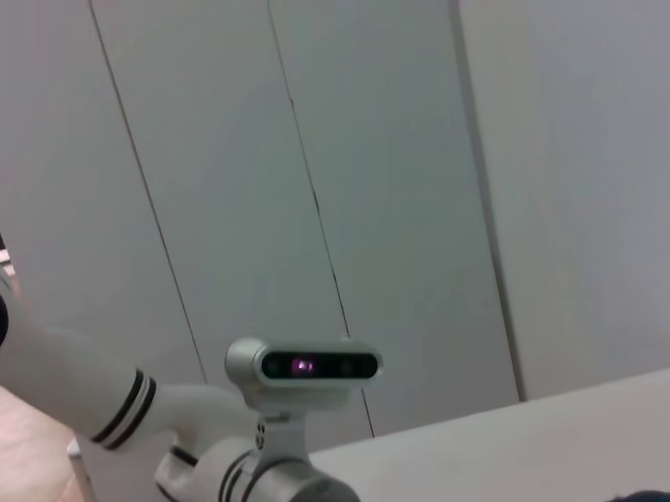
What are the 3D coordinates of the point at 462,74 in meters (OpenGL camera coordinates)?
(0.249, 0.371, -1.322)

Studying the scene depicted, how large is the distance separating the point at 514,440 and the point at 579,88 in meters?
0.437

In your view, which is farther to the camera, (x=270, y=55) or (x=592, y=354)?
(x=270, y=55)

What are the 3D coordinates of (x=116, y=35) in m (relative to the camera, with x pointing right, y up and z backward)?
(-0.471, 0.457, -1.339)

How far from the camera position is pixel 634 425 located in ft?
2.130

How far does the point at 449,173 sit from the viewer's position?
53.83 inches

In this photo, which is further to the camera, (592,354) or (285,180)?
(285,180)

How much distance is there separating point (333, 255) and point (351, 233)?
0.065m

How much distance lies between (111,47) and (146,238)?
41.3 cm

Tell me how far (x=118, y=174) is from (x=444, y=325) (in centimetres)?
80.2

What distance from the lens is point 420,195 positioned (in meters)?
1.382

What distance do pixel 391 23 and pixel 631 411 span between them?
923mm

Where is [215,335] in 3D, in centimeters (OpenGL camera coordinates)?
(-29.7, -19.2, -148.6)

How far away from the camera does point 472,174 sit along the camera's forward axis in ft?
4.479

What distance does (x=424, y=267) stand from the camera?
4.651 ft

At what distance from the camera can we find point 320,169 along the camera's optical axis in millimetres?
1385

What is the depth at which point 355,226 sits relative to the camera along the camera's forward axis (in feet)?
4.619

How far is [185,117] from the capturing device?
137.4 cm

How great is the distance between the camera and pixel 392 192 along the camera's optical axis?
138.6 cm

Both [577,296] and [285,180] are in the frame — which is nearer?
[577,296]

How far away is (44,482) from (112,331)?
1.072 m
